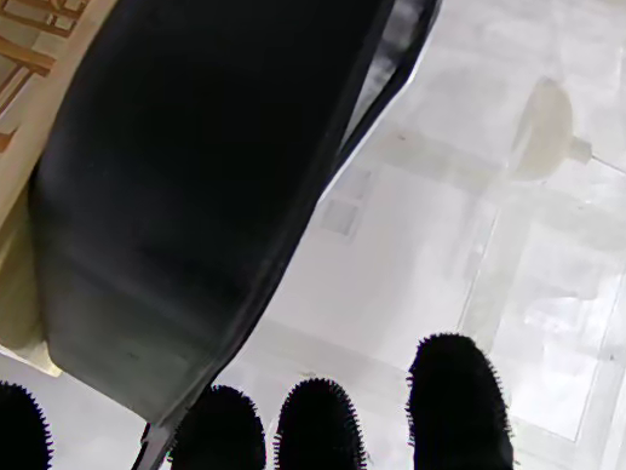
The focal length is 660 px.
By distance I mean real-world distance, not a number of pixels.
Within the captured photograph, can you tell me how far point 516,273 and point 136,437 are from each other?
446mm

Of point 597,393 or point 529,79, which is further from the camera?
point 529,79

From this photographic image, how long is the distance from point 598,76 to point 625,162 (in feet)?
0.37

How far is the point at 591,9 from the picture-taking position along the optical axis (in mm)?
847

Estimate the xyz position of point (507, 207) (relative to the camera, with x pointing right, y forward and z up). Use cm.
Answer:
(22.2, 75.3, 3.0)

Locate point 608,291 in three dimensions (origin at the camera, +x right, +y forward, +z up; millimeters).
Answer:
(336, 745, -65)

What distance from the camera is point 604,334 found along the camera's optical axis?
732mm

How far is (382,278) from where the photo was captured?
0.72 m

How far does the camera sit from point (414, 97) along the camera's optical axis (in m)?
0.78

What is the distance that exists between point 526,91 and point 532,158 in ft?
0.28

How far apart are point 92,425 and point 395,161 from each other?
1.430ft

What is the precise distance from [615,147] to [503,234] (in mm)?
187

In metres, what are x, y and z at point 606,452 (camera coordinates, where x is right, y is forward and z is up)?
(0.319, 0.701, -0.237)

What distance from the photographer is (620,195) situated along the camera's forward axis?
2.550 feet

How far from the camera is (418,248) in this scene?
73.3cm

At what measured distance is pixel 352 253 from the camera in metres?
0.73

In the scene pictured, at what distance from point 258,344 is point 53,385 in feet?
0.72

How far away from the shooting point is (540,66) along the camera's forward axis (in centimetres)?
80.9

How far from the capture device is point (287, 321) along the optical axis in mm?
714
